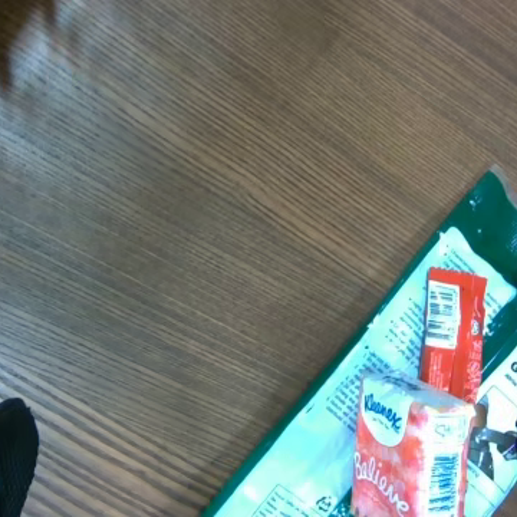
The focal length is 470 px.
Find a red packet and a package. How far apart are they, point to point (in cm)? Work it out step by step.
Red packet: pixel (455, 313), depth ≈ 23.0 cm
Package: pixel (414, 418), depth ≈ 18.9 cm
Gap in the image plane ≈ 5.0 cm
Depth gap = 23.0 - 18.9 = 4.1 cm
Total distance = √(gap in the image plane² + depth gap²) = √(5.0² + 4.1²) = 6.5 cm
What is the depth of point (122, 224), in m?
0.219
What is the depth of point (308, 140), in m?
0.237
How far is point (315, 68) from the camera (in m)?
0.237
